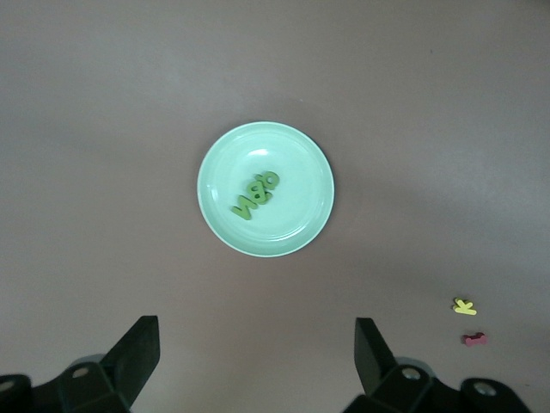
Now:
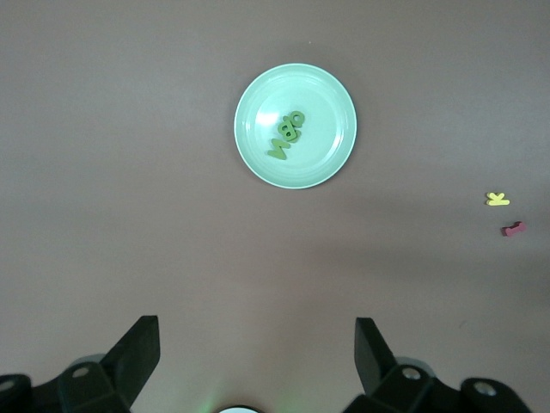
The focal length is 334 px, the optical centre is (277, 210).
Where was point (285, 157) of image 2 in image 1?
[250, 218]
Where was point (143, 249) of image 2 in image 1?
[80, 279]
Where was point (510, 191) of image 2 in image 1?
[478, 302]
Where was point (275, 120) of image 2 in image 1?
[246, 176]
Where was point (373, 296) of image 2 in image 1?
[315, 375]
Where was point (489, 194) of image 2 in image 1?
[457, 300]
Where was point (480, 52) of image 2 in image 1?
[482, 152]
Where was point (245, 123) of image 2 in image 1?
[212, 173]
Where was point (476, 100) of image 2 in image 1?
[466, 201]
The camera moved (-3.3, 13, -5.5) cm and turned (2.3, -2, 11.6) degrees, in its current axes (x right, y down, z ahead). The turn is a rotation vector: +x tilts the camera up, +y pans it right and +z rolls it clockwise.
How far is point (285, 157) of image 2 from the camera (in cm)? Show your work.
Same point in image 1: (250, 218)
Lens distortion: small
Corrected for the turn = (250, 218) rotated by (-2.3, 2, -11.6) degrees = (265, 235)
Parallax in y = 235 - 157 = 78 px
Pixels from centre = 235 - 210 = 25 px
Depth = (focal length * move down - pixels from centre * move ahead) / parallax = (334 * 13 - 25 * (-5.5)) / 78 = (4342 - (-137.5)) / 78 = 4479.5 / 78 = 57.4 cm
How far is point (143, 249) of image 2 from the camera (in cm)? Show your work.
Same point in image 1: (80, 279)
Lens distortion: small
Corrected for the turn = (80, 279) rotated by (-2.3, 2, -11.6) degrees = (112, 328)
Parallax in y = 328 - 249 = 79 px
Pixels from centre = 328 - 210 = 118 px
Depth = (focal length * move down - pixels from centre * move ahead) / parallax = (334 * 13 - 118 * (-5.5)) / 79 = (4342 - (-649)) / 79 = 4991 / 79 = 63.2 cm
